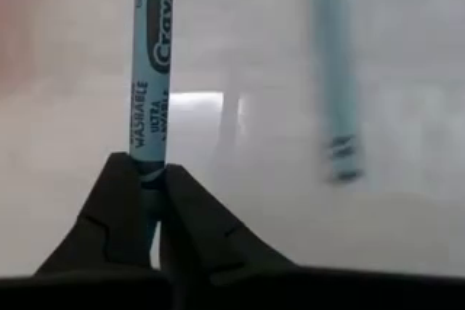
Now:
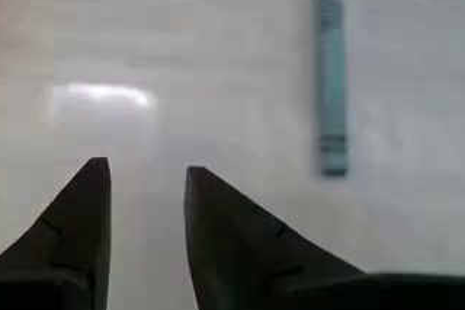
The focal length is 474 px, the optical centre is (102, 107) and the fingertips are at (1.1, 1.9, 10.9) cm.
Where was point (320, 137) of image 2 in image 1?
[331, 141]
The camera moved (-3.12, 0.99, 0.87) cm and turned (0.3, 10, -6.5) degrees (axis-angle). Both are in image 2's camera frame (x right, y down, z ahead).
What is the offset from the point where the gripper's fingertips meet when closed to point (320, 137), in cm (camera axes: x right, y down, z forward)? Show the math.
Same point in image 1: (331, 141)
Lens distortion: small
Corrected for the turn = (331, 141) rotated by (-0.3, -10, 6.5) degrees = (231, 161)
Disparity in x = 231 - 320 = -89 px
Pixels from centre = 231 - 102 = 129 px
Depth = (focal length · move right - pixels from centre · move ahead) / disparity = (474 · (-3.12) - 129 · 0.87) / (-89) = (-1478.88 - 112.23) / (-89) = -1591.11 / (-89) = 17.9 cm
Right of the camera = (x - centre x) · depth / focal length = (320 - 102) · 17.9 / 474 = 8.2 cm
Down from the camera = (y - centre y) · depth / focal length = (137 - 107) · 17.9 / 474 = 1.1 cm
From the fingertips = (right, down, depth) - fingertips = (8.2, 1.1, 17.9) - (1.1, 1.9, 10.9) = (7.1, -0.8, 7.0) cm
Between the fingers? no
